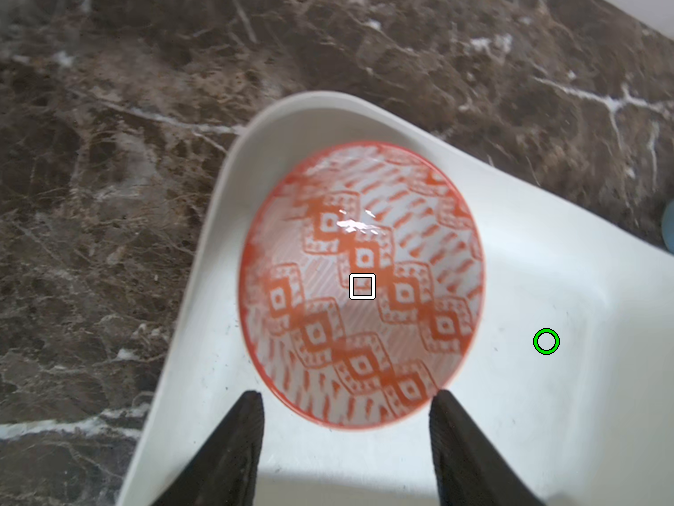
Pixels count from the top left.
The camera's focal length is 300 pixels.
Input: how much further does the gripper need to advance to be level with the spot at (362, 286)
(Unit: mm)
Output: Roughly 72 mm
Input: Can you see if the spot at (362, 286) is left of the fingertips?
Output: No
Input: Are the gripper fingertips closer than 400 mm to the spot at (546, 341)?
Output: Yes
